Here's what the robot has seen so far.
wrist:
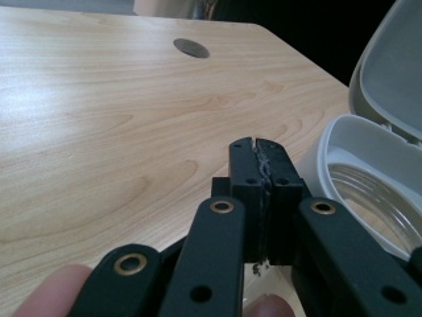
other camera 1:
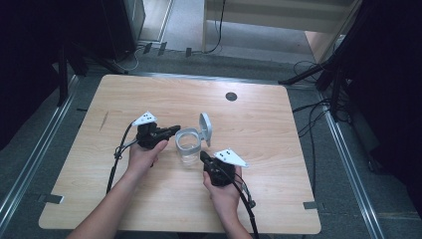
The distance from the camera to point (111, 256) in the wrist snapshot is 63 mm.
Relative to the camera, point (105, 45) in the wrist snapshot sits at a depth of 300 mm.
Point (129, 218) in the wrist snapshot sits 169 mm from the camera.
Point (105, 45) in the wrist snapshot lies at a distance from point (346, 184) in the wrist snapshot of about 265 mm.
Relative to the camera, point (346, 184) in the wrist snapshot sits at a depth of 176 mm.
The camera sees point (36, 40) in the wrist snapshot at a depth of 264 mm.
